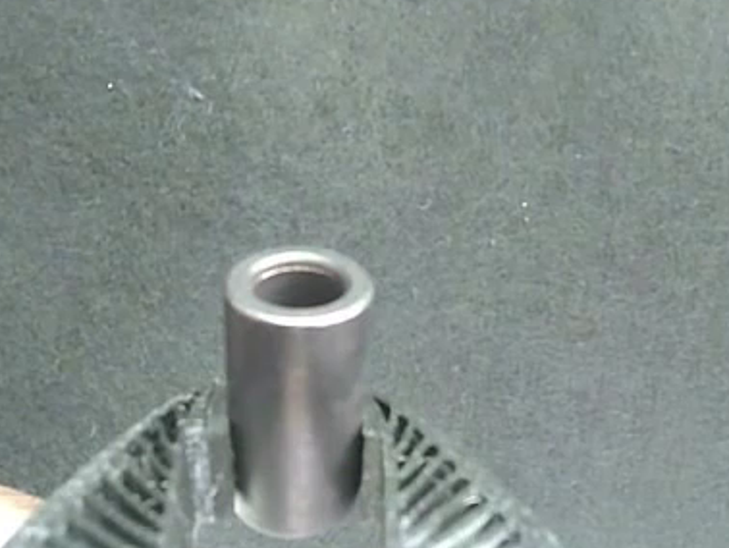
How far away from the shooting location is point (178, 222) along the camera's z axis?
8.46 inches

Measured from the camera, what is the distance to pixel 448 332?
237mm

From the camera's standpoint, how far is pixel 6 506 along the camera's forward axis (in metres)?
0.202

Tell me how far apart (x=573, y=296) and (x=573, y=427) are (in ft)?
0.120

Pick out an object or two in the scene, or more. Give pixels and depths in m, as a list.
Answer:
- upright sleeve (299,377): 0.113 m

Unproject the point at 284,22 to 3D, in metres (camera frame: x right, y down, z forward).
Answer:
(-0.020, -0.064, 0.220)

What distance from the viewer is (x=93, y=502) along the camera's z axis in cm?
10.0

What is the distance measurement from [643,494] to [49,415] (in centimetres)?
16.5

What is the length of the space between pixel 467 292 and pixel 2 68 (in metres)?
0.130

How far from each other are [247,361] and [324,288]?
16 mm

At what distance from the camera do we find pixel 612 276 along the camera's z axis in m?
0.250

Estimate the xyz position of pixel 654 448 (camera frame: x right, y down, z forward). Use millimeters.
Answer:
(82, 50, 256)

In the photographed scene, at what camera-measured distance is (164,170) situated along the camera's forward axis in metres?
0.214

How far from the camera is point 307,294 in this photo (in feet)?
0.408

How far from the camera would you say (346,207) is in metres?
0.227

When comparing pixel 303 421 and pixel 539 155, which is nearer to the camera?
pixel 303 421

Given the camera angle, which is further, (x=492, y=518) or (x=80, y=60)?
(x=80, y=60)
